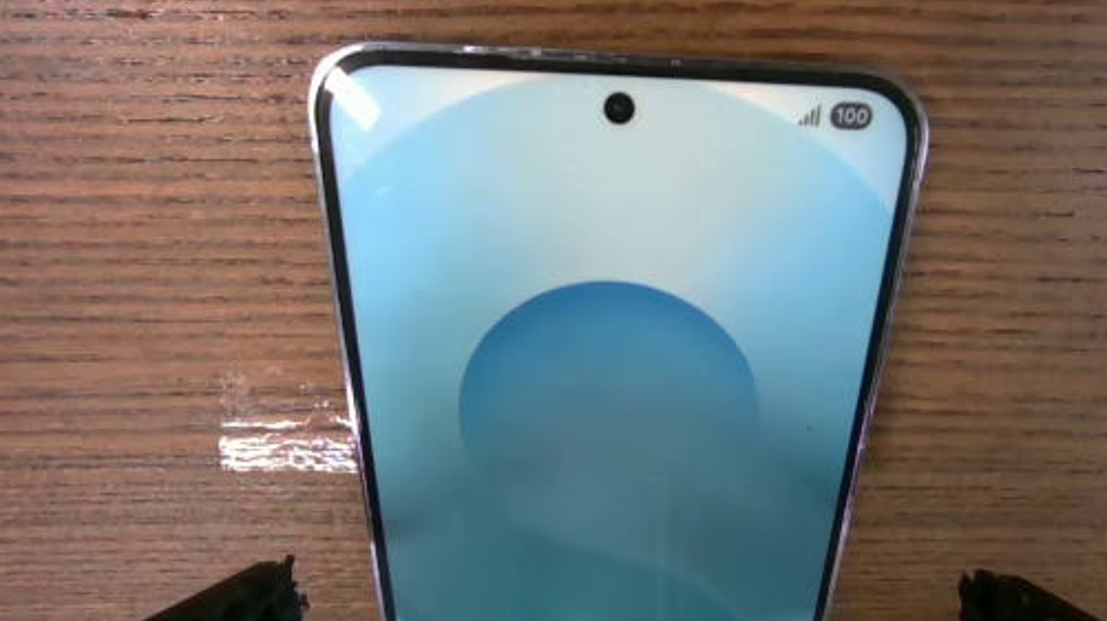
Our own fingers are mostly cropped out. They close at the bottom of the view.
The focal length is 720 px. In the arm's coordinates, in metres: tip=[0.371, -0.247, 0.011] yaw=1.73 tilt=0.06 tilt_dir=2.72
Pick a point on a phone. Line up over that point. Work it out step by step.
Phone: pixel (619, 219)
Where the gripper would land: (639, 543)
Error right in the picture ~ -0.002 m
Error up in the picture ~ 0.048 m
Picture right, in the arm's axes = (cos(yaw), sin(yaw)) = (cos(1.73), sin(1.73)) = (-0.159, 0.987)
Picture up, in the arm's axes = (-sin(yaw), cos(yaw)) = (-0.987, -0.159)
Move = error right * picture right + error up * picture up = -0.002 * (-0.159, 0.987) + 0.048 * (-0.987, -0.159) = (-0.047, -0.010) m
Target = tip + move = (0.371, -0.247) + (-0.047, -0.010) = (0.324, -0.257) m
Length of the move = sqrt((-0.047)**2 + (-0.010)**2) = 0.048 m
Lined up before moving (within 0.02 m)? 0.048 >= 0.02, so no
